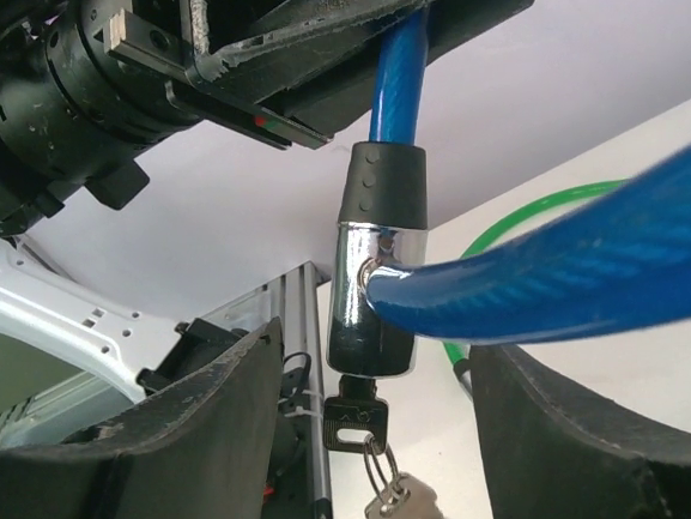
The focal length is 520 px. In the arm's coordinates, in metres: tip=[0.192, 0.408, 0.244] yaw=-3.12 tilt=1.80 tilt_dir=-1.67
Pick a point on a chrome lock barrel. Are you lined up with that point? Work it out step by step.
Chrome lock barrel: pixel (355, 309)
Spot straight below the gripper: below the image
Offset right in the image ≈ 0.006 m
Offset up in the image ≈ -0.018 m (measured in the arm's xy plane; from this camera angle, the point appears above the landing spot)
Image right, in the arm's axes = (cos(yaw), sin(yaw)) = (cos(-3.12), sin(-3.12)) = (-1.000, -0.022)
Image up, in the arm's axes = (-sin(yaw), cos(yaw)) = (0.022, -1.000)
Move = offset right × image right + offset up × image up = 0.006 × (-1.000, -0.022) + (-0.018) × (0.022, -1.000) = (-0.006, 0.018) m
Target = tip + move = (0.192, 0.408) + (-0.006, 0.018) = (0.186, 0.426) m
Distance to move = √((-0.006)² + 0.018²) = 0.019 m
Lined up (within 0.02 m)? 0.019 < 0.02, so yes
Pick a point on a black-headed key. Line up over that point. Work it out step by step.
Black-headed key: pixel (356, 420)
Spot straight below the gripper: below the image
Offset right in the image ≈ -0.005 m
Offset up in the image ≈ -0.031 m (measured in the arm's xy plane; from this camera angle, the point appears above the landing spot)
Image right, in the arm's axes = (cos(yaw), sin(yaw)) = (cos(-3.12), sin(-3.12)) = (-1.000, -0.022)
Image up, in the arm's axes = (-sin(yaw), cos(yaw)) = (0.022, -1.000)
Move = offset right × image right + offset up × image up = -0.005 × (-1.000, -0.022) + (-0.031) × (0.022, -1.000) = (0.004, 0.031) m
Target = tip + move = (0.192, 0.408) + (0.004, 0.031) = (0.196, 0.439) m
Distance to move = √(0.004² + 0.031²) = 0.031 m
Lined up to begin with (within 0.02 m)? 0.031 ≥ 0.02, so no
